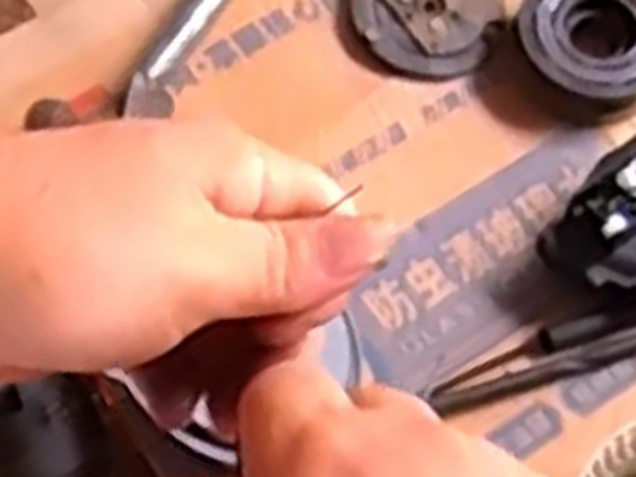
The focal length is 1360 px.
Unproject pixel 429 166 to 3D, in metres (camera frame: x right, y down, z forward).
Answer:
(0.072, -0.046, 0.894)

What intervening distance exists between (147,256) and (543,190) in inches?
24.50

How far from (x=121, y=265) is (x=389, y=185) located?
1.938 ft

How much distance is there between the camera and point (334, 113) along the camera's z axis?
35.45 inches

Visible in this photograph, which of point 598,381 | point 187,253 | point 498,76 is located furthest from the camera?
point 498,76

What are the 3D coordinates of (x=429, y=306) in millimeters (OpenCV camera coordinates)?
(69, 43, 846)

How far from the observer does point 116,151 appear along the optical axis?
30.7 cm

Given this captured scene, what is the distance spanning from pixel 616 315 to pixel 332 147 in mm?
209

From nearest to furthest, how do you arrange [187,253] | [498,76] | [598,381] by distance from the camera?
[187,253], [598,381], [498,76]

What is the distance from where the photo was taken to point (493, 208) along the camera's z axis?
0.886 m

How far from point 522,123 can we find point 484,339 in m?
0.161

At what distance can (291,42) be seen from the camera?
0.929 m

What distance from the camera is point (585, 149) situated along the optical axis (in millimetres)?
903

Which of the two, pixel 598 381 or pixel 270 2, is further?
pixel 270 2

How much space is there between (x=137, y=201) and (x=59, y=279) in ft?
0.085

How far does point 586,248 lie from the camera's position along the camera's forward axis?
0.816m

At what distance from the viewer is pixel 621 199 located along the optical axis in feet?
2.701

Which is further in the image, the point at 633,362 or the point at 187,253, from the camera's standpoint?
the point at 633,362

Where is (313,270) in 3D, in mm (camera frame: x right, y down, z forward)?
(-1, 8, 332)

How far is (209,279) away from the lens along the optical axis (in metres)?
0.307

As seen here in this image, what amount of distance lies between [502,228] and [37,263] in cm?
61.6

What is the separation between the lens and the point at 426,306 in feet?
2.772
